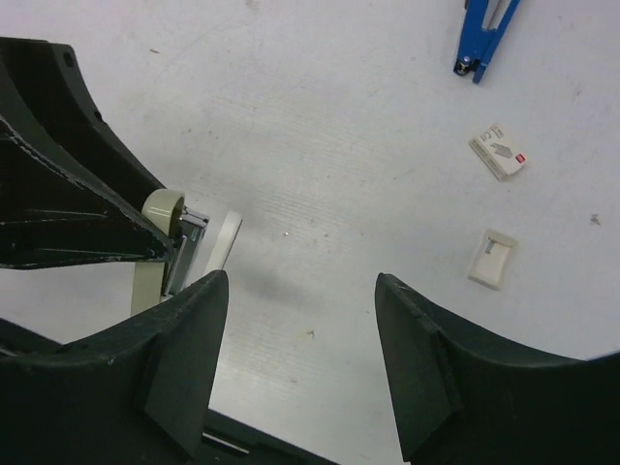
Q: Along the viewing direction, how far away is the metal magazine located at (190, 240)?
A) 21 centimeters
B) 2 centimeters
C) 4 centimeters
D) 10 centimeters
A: A) 21 centimeters
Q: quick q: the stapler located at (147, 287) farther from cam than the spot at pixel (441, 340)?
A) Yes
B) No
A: A) Yes
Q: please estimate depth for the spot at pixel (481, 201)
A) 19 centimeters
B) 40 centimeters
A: B) 40 centimeters
